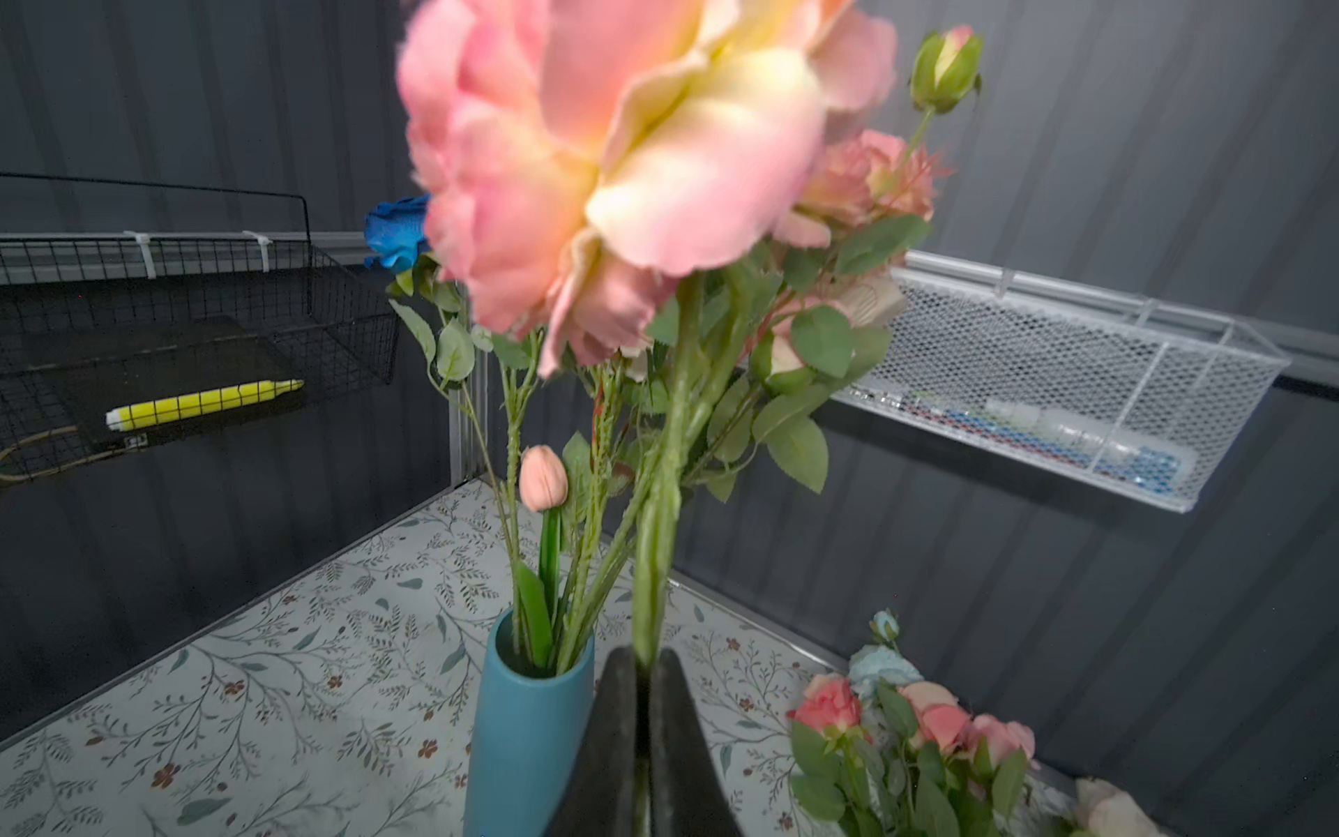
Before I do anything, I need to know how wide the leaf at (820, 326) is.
Approximately 3.1 centimeters
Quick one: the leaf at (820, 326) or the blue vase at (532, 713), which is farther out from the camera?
The blue vase
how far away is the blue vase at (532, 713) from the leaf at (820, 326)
Approximately 27.7 centimeters
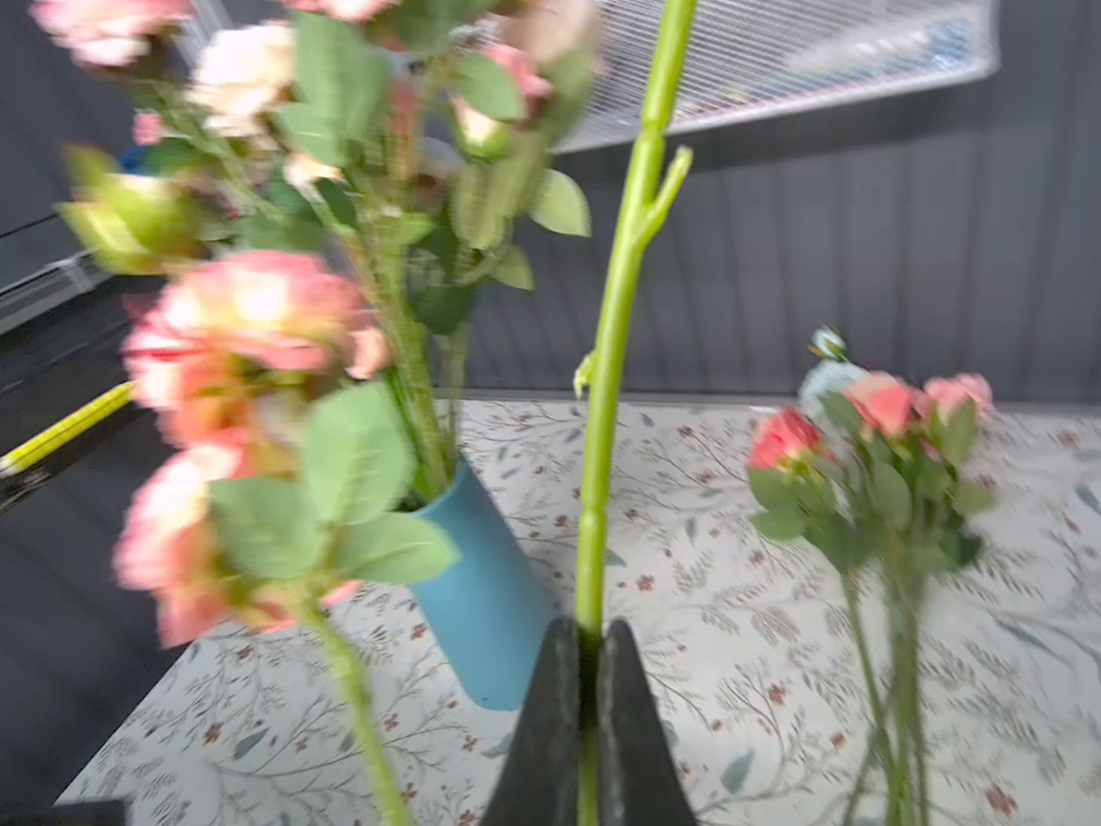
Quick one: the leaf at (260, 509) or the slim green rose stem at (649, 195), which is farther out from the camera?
The leaf
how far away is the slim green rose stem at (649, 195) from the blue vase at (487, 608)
Approximately 39.3 centimeters
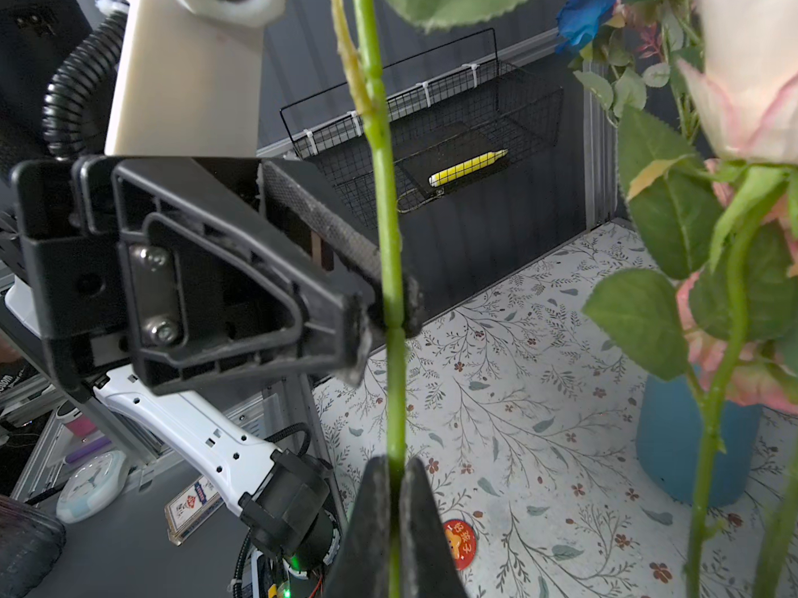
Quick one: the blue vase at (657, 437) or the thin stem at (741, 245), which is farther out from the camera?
The blue vase
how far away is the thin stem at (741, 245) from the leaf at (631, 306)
Approximately 4.1 centimeters
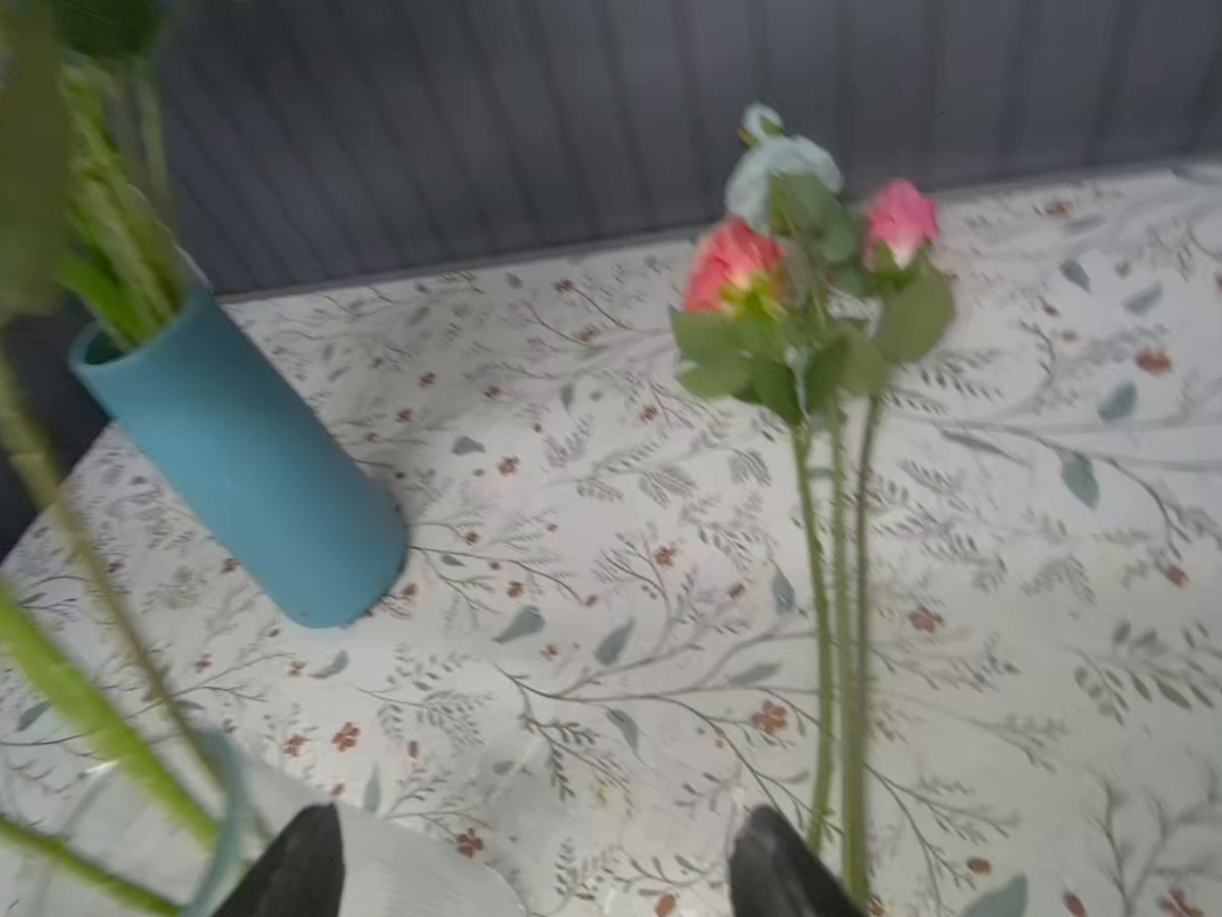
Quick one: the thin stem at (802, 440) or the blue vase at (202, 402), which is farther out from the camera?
The thin stem
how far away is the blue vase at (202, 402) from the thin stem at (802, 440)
Approximately 34.3 centimeters
